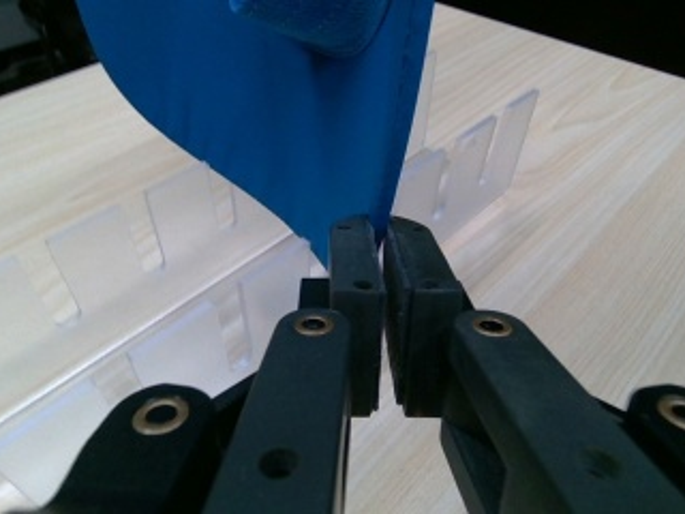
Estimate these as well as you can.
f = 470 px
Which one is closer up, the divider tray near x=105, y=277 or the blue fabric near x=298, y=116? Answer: The blue fabric is in front.
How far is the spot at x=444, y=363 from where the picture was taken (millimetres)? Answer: The depth is 84 mm.
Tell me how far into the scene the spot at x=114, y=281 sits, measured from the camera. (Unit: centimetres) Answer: Around 19.2 cm.
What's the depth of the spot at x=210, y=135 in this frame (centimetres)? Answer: About 18.9 cm from the camera.
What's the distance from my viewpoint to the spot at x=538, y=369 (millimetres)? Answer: Maybe 66 mm.
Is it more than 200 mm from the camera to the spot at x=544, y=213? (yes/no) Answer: yes
